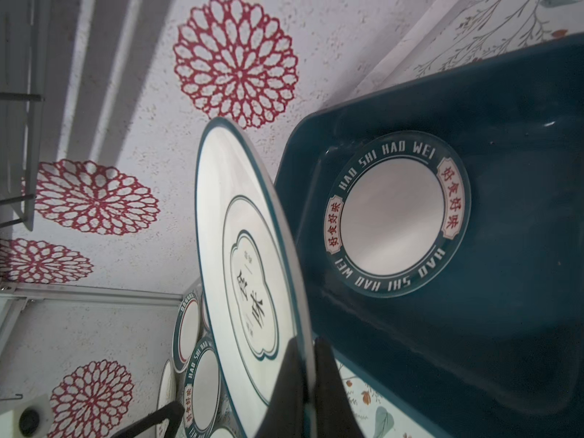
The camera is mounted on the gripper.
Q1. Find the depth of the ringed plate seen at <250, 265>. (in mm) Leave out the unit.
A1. 153

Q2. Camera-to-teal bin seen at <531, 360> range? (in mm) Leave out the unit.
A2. 166

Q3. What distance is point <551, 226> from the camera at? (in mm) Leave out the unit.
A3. 172

